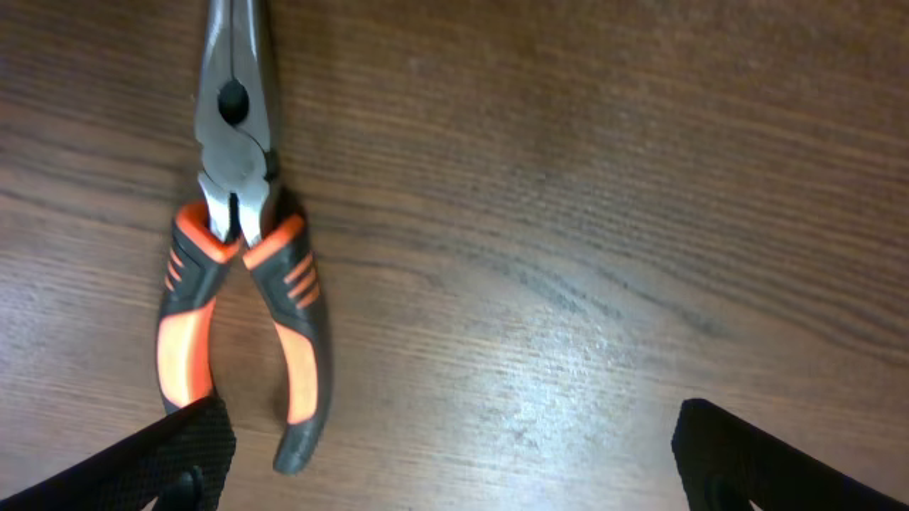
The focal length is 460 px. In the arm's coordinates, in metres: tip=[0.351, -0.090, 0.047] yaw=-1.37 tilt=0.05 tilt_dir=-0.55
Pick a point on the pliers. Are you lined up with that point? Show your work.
Pliers: pixel (245, 210)
Where the gripper would land: (444, 294)
Offset right in the picture ≈ -0.053 m
Offset up in the picture ≈ 0.032 m
Picture right, in the arm's axes = (cos(yaw), sin(yaw)) = (cos(-1.37), sin(-1.37)) = (0.199, -0.980)
Picture up, in the arm's axes = (-sin(yaw), cos(yaw)) = (0.980, 0.199)
Move = offset right · picture right + offset up · picture up = -0.053 · (0.199, -0.980) + 0.032 · (0.980, 0.199) = (0.021, 0.058) m
Target = tip + move = (0.351, -0.090) + (0.021, 0.058) = (0.372, -0.032) m
Length of the move = √(0.021² + 0.058²) = 0.062 m
Lined up (within 0.02 m)? 0.062 ≥ 0.02, so no
